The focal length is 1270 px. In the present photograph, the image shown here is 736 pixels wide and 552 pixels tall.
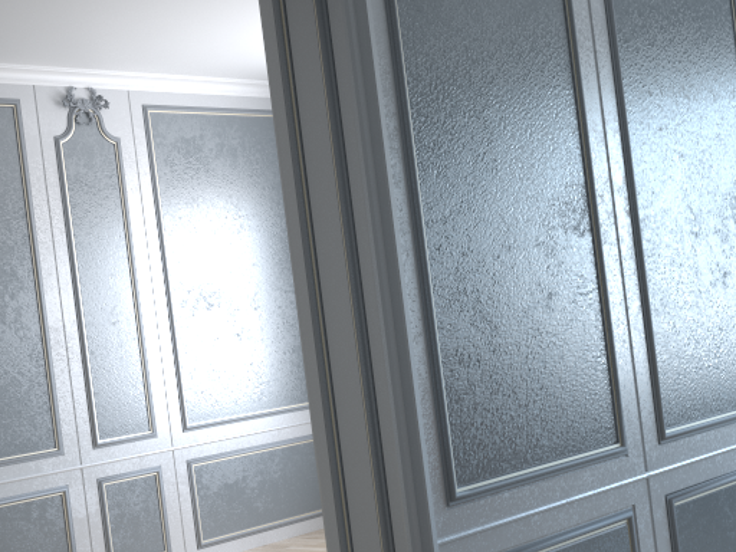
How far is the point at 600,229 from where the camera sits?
12.4 feet

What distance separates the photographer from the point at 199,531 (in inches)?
279

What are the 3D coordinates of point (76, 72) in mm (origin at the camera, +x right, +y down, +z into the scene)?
(-1543, -1077, 6836)

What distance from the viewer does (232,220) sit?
754 centimetres

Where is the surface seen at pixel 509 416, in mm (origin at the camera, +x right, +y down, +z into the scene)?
(381, 377, 3409)

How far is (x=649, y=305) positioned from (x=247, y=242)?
4.01m

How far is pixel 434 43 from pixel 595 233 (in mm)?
812

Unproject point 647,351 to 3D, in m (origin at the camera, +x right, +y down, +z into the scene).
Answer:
(0.86, 0.23, 3.92)

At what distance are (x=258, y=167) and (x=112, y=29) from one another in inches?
71.0

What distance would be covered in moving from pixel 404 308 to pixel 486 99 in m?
0.69

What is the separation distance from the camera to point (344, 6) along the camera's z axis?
3163 millimetres

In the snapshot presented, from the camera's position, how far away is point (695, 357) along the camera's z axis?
4.11 meters

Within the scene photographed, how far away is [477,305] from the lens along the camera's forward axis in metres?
3.37

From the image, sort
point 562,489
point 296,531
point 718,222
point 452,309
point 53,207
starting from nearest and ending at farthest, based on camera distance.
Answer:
point 452,309 < point 562,489 < point 718,222 < point 53,207 < point 296,531

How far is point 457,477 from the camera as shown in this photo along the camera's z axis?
10.6 feet

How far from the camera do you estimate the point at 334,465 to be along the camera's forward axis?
3.27 m

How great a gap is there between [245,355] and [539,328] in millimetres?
4135

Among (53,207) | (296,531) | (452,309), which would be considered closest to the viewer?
(452,309)

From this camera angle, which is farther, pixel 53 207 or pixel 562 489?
pixel 53 207

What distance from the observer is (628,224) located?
3923 millimetres

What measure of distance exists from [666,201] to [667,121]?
27cm

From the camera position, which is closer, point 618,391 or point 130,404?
point 618,391

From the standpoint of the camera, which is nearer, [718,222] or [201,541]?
[718,222]
